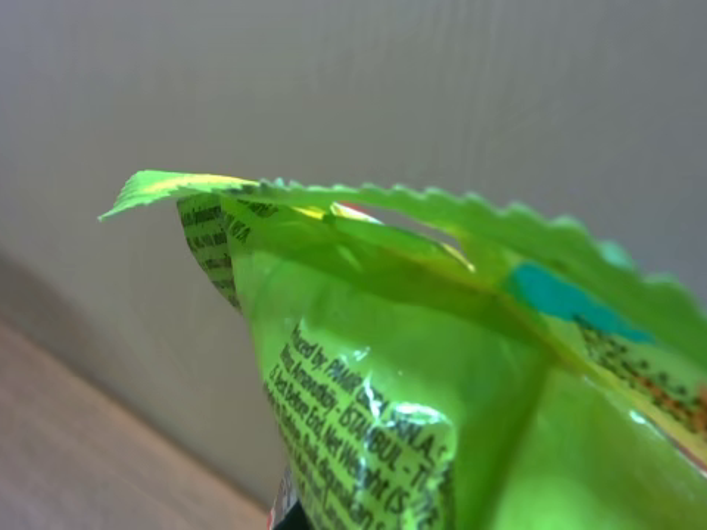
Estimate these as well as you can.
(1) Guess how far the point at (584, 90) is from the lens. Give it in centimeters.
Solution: about 14.5 centimeters
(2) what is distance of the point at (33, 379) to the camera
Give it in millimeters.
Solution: about 422 millimeters
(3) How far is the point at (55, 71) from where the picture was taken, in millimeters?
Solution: about 344 millimeters
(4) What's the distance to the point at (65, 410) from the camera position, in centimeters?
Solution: about 38.7 centimeters
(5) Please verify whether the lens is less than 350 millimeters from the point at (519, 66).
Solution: yes
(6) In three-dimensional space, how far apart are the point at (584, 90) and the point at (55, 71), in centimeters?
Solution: about 35.1 centimeters
